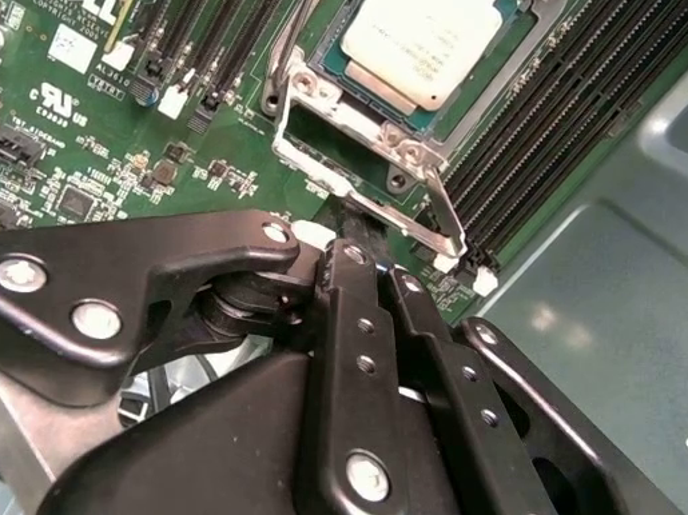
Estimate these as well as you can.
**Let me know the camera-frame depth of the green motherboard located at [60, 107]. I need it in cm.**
Estimated at 18 cm.

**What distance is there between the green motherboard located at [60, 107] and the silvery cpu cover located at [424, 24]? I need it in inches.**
My estimate is 5 in.

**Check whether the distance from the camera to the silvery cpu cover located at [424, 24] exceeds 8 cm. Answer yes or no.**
Yes.

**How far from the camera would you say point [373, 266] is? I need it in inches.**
It's about 5 in away.

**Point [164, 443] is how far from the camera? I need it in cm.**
Looks like 6 cm.

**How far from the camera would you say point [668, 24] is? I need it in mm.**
I'd say 187 mm.

